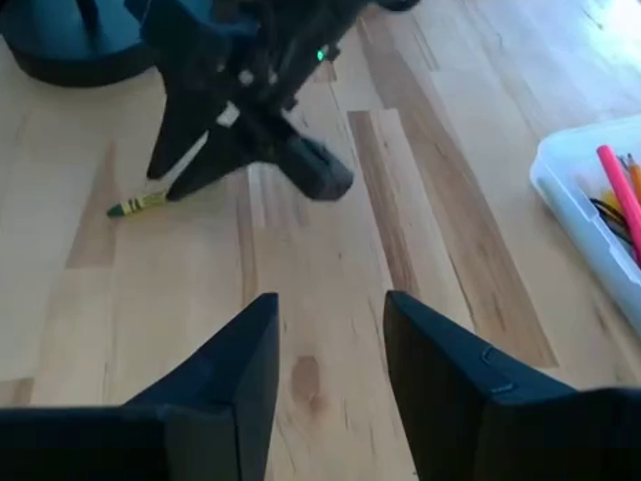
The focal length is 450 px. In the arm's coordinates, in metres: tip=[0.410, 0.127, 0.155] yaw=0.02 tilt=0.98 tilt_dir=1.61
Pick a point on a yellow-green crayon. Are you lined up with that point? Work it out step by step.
Yellow-green crayon: at (136, 205)
Going straight down, the gripper lands at: (314, 444)
Error right in the picture ≈ -0.123 m
Error up in the picture ≈ 0.155 m
Picture right, in the arm's axes = (cos(yaw), sin(yaw)) = (cos(0.02), sin(0.02)) = (1.000, 0.020)
Picture up, in the arm's axes = (-sin(yaw), cos(yaw)) = (-0.020, 1.000)
Move = error right · picture right + error up · picture up = -0.123 · (1.000, 0.020) + 0.155 · (-0.020, 1.000) = (-0.126, 0.153) m
Target = tip + move = (0.410, 0.127) + (-0.126, 0.153) = (0.284, 0.280) m
Length of the move = √((-0.126)² + 0.153²) = 0.198 m
Lined up (within 0.02 m)? 0.198 ≥ 0.02, so no
